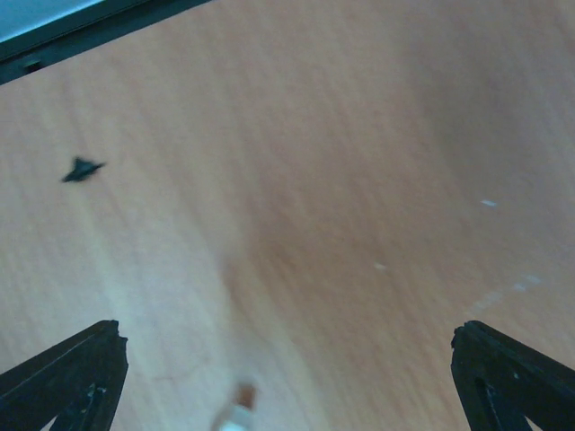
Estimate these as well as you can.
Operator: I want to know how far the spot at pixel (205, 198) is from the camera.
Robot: Looks like 15.4 cm.
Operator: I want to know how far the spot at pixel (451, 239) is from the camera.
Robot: Looks like 15.2 cm.
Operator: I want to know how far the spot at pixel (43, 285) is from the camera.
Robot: Looks like 15.4 cm.
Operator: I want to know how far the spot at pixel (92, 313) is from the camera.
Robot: Looks like 15.3 cm.
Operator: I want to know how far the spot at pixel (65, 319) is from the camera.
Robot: Looks like 15.3 cm.
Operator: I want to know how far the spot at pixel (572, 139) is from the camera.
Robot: Looks like 15.3 cm.
